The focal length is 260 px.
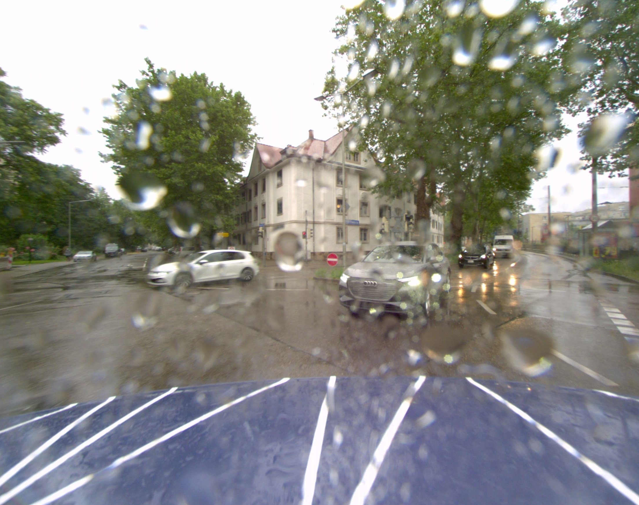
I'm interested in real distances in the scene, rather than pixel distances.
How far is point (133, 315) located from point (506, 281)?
13.6 metres

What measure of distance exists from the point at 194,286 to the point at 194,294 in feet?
1.15

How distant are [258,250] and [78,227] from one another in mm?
44007

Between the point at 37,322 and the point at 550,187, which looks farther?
the point at 550,187

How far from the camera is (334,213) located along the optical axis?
88.9 ft

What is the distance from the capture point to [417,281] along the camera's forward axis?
16.8 feet

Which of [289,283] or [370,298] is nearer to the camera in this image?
[370,298]

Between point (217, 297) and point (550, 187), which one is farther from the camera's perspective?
point (550, 187)

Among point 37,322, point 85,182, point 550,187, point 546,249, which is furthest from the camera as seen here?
point 85,182

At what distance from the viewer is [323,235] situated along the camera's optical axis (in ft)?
87.4

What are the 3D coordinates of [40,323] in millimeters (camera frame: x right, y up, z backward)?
(-6413, -1625, -6559)

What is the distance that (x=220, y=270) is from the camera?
1120 cm

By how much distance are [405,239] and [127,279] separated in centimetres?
3078

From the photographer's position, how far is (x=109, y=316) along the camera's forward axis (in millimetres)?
6918

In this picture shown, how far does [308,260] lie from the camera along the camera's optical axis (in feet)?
71.1

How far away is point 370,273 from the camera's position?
583 cm

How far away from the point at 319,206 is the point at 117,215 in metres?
75.6

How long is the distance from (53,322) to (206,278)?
4.65m

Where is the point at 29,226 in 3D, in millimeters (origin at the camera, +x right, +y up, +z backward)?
(-48809, 4471, -47607)

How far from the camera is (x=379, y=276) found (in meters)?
5.50

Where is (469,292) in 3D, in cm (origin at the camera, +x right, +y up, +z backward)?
(511, -133, -872)

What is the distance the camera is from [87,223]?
54.1 m

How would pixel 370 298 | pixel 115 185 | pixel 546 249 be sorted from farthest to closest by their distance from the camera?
pixel 546 249
pixel 115 185
pixel 370 298
